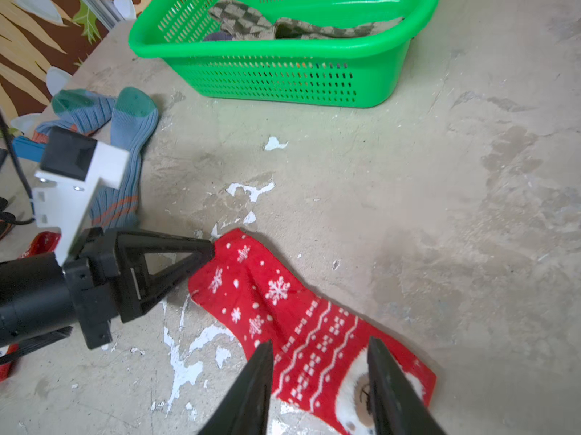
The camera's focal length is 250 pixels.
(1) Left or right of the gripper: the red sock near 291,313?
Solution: left
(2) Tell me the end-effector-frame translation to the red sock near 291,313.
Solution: left 24 mm, down 75 mm and forward 91 mm
